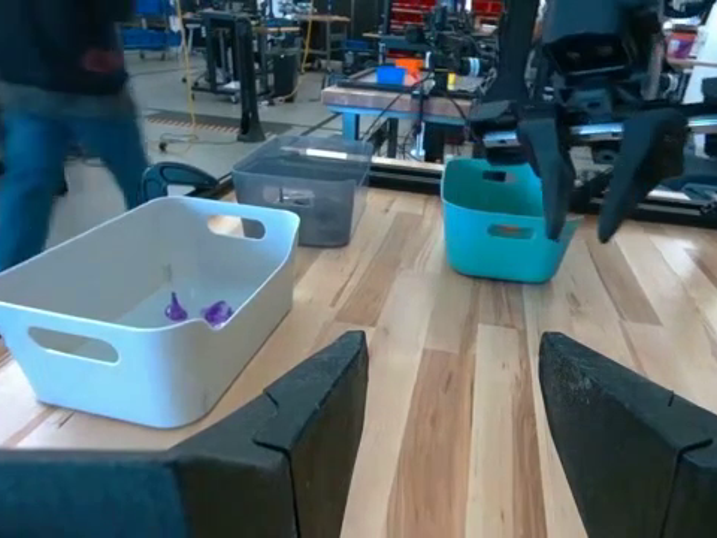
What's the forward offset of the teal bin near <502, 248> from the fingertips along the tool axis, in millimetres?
374 millimetres.
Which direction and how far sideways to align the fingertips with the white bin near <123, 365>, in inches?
Left: 7.1 inches.
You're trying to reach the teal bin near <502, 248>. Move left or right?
Right.
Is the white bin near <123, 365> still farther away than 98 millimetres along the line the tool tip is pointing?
Yes.
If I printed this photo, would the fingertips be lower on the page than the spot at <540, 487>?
No.
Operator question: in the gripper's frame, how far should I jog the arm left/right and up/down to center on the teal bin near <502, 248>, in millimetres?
Right: 78 millimetres, down: 89 millimetres.
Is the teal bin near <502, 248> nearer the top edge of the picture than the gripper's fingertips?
Yes.
